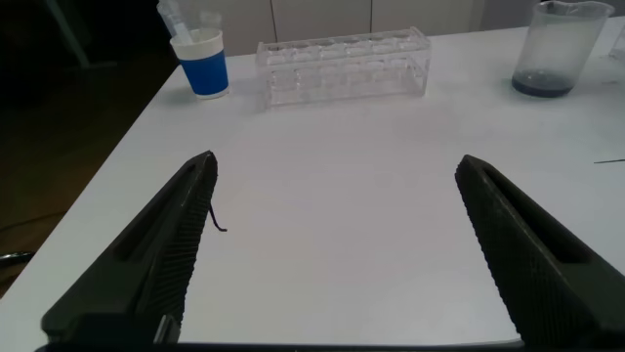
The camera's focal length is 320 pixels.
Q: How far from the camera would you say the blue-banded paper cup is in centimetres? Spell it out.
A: Forty-six centimetres
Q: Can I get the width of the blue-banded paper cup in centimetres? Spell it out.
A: Six centimetres
